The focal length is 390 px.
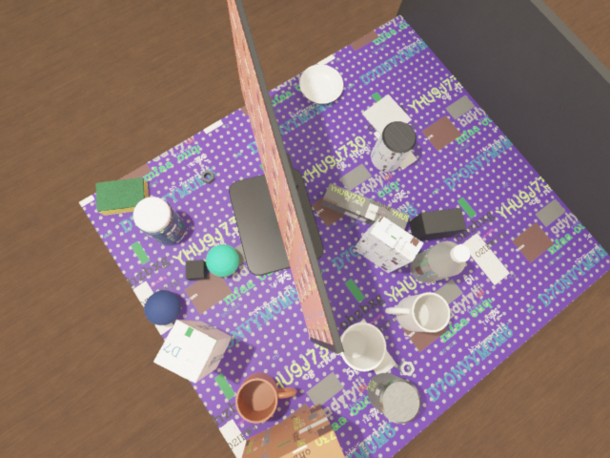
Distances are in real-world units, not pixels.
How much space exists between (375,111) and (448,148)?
0.198 meters

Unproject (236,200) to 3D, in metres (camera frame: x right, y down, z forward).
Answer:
(-0.151, -0.062, 0.863)

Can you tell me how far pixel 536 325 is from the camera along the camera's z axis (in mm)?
850

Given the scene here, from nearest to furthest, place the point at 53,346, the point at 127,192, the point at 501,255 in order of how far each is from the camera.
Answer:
1. the point at 127,192
2. the point at 501,255
3. the point at 53,346

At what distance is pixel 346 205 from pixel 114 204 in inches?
19.27

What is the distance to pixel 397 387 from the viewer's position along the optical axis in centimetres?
69.6

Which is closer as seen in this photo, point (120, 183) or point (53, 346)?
point (120, 183)

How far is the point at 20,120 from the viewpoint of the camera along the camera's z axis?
71.02 inches

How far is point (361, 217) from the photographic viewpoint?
0.853 meters

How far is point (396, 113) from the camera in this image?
949 mm

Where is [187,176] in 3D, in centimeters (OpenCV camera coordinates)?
(-26.5, -11.7, 88.0)

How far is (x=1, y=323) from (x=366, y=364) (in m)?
1.602

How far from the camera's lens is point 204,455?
152.4cm

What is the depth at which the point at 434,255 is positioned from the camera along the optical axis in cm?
73.8

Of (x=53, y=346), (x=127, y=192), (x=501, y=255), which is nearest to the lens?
(x=127, y=192)

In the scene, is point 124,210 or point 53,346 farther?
point 53,346

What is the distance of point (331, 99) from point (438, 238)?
41.0 cm

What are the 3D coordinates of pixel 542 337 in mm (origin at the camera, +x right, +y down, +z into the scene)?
(1048, 477, 1720)

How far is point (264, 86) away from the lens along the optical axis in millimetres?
449

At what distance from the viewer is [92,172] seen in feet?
5.799

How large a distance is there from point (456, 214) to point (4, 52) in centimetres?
221.6

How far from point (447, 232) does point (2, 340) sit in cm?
175.5

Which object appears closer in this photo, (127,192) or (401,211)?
(127,192)
